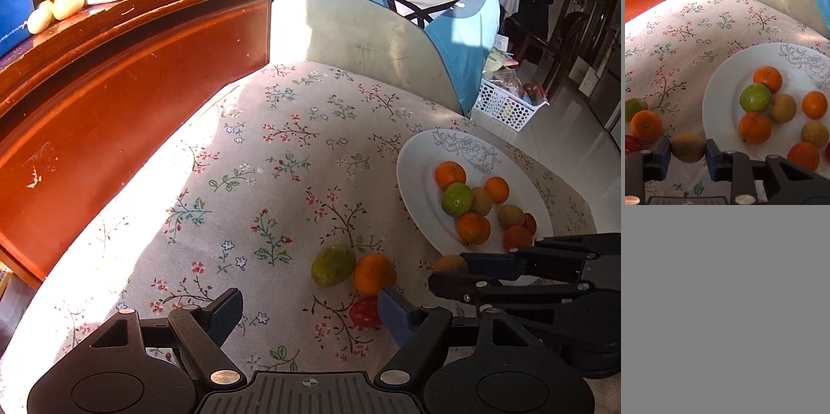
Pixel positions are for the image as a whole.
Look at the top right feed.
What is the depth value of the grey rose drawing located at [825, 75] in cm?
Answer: 23.3
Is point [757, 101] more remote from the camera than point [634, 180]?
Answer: yes
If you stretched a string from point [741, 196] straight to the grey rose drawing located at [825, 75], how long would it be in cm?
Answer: 22.1
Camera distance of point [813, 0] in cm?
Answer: 26.2
